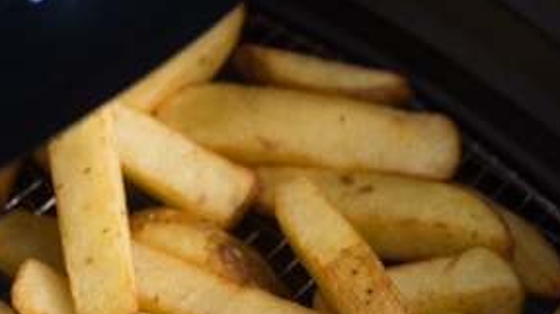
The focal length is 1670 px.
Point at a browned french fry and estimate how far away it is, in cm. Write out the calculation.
Position in the image: (311, 131)
Endpoints: (159, 108), (459, 151)
Size in the image = √((459 - 159)² + (151 - 108)²) = 303 px
Physical size ≈ 6.8 cm
Depth = focal length · physical size / size in the image = 1670 · 6.8 / 303 = 37.5 cm
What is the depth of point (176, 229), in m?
0.36
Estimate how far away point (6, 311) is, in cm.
35.9
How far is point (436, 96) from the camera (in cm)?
39.5
